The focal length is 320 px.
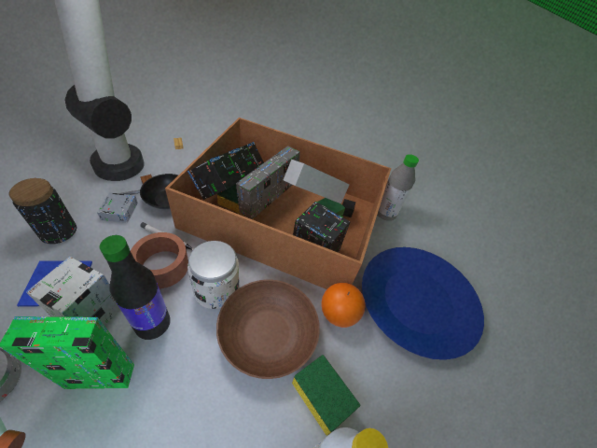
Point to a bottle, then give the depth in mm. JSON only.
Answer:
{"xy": [397, 189], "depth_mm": 738}

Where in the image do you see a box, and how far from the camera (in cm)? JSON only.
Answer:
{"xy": [265, 183], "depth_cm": 68.1}

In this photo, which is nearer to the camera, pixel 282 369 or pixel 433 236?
pixel 282 369

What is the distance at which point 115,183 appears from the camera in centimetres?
78.3

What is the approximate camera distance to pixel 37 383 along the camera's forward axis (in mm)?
493

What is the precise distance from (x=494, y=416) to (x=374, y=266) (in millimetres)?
324

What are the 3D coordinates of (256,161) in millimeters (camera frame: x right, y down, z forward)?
(-102, -149, 775)

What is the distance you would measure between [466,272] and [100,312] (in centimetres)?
74.3

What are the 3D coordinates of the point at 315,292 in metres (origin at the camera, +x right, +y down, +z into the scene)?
(0.035, 0.139, 0.656)

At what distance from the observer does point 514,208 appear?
91.1 cm

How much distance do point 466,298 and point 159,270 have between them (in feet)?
2.019

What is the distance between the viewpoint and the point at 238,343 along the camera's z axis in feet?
1.846

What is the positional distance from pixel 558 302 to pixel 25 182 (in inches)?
43.53

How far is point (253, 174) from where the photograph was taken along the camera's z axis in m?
0.678

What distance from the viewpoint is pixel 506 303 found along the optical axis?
697mm

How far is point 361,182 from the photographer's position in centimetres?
81.6

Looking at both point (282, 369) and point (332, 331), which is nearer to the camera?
point (282, 369)

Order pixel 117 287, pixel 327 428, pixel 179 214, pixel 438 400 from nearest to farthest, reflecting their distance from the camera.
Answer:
pixel 117 287 < pixel 327 428 < pixel 438 400 < pixel 179 214

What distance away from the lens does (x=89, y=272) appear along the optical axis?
50.5 cm
